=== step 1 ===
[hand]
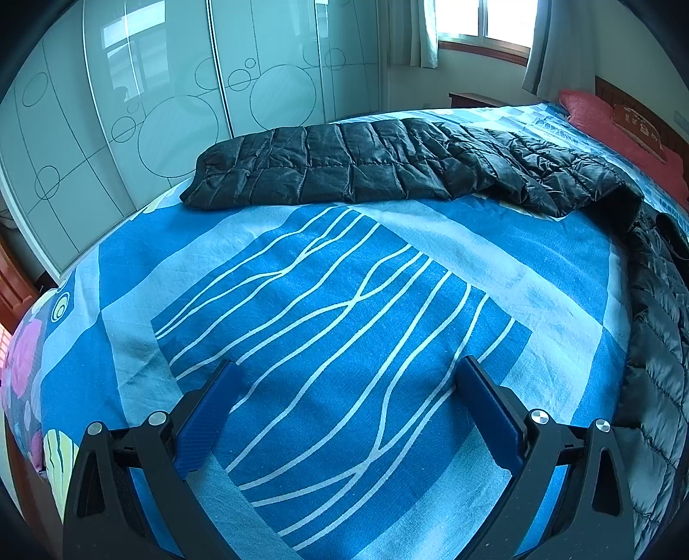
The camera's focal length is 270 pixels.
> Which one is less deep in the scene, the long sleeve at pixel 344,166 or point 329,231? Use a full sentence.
Of the long sleeve at pixel 344,166 and point 329,231, the shallower in depth is point 329,231.
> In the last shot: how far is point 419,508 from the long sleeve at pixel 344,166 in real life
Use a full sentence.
The actual distance between the long sleeve at pixel 344,166 and point 419,508 is close to 237 millimeters.
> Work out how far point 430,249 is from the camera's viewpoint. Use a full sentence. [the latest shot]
Relative to the camera, point 430,249 sits at a depth of 160 millimeters.
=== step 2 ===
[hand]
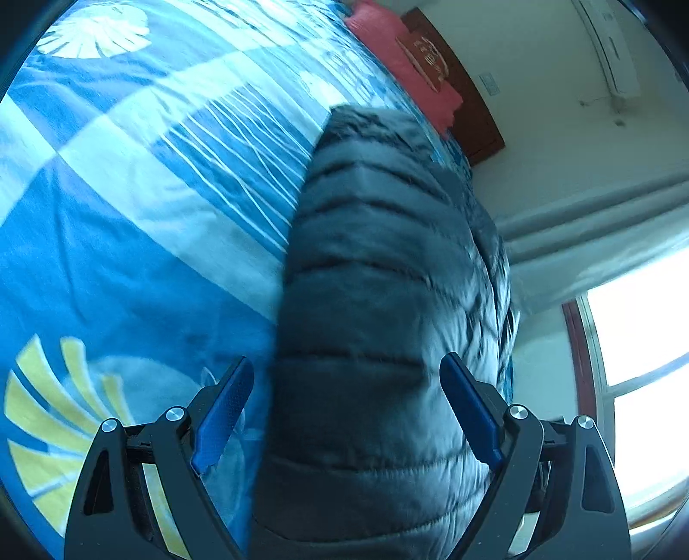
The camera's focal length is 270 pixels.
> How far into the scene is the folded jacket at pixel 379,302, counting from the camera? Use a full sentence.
The distance from the camera to the folded jacket at pixel 379,302 is 122 millimeters.
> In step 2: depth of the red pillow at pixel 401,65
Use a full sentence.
The camera is separated from the red pillow at pixel 401,65 by 875 millimeters.
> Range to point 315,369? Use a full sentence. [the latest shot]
The distance from the camera to point 315,369 is 109 millimeters.
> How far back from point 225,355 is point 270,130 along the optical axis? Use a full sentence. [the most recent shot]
Point 270,130 is farther from the camera than point 225,355 by 67 millimeters.
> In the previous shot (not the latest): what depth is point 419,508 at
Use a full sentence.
From where the picture was taken, point 419,508 is about 69 millimeters away.
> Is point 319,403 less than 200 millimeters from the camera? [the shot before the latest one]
yes
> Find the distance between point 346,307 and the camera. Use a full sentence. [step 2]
The depth of point 346,307 is 121 millimeters.
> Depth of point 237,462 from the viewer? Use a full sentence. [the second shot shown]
In camera coordinates, point 237,462 has a depth of 108 millimeters.
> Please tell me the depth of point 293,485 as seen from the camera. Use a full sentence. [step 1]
The distance between the camera and point 293,485 comes out to 78 millimeters.
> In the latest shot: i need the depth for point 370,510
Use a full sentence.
Point 370,510 is at a depth of 80 millimeters.
